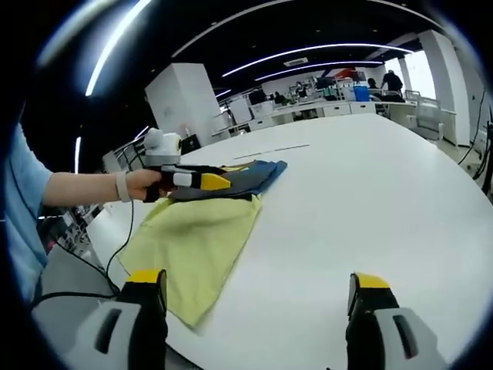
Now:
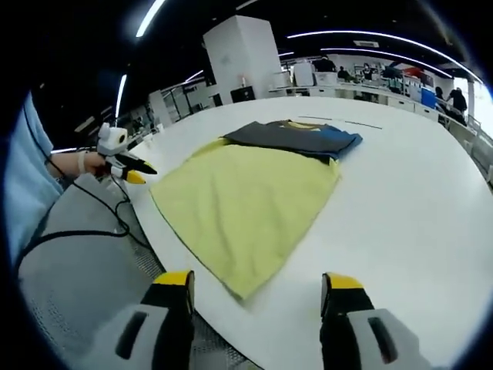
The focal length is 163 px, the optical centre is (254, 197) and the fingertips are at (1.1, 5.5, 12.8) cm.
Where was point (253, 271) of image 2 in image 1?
[195, 304]
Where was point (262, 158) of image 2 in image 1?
[198, 209]
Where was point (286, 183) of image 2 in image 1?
[216, 227]
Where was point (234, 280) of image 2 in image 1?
[184, 313]
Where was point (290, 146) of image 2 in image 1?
[219, 193]
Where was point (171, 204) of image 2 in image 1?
[134, 264]
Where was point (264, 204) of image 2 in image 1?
[200, 250]
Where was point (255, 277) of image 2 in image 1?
[198, 308]
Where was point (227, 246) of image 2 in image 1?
[176, 288]
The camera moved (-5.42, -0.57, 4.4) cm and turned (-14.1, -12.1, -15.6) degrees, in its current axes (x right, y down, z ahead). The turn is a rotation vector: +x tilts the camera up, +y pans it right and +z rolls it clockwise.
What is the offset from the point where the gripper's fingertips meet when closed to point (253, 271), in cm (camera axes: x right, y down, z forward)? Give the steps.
Match in image 1: (195, 304)
Lens distortion: too large to triangulate
Estimated depth ~ 13.5 cm
Right of the camera ~ -0.2 cm
Down from the camera ~ 6.7 cm
Offset = (right, down, depth) - fingertips = (-0.2, 6.7, 13.5) - (1.1, 5.5, 12.8) = (-1.3, 1.2, 0.7) cm
Would the fingertips close on that exact spot? maybe
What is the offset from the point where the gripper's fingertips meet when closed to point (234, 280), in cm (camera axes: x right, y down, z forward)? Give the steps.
Match in image 1: (184, 313)
Lens distortion: too large to triangulate
Estimated depth ~ 13.3 cm
Right of the camera ~ -1.9 cm
Down from the camera ~ 7.6 cm
Offset = (right, down, depth) - fingertips = (-1.9, 7.6, 13.3) - (1.1, 5.5, 12.8) = (-3.0, 2.1, 0.5) cm
Would the fingertips close on that exact spot? no
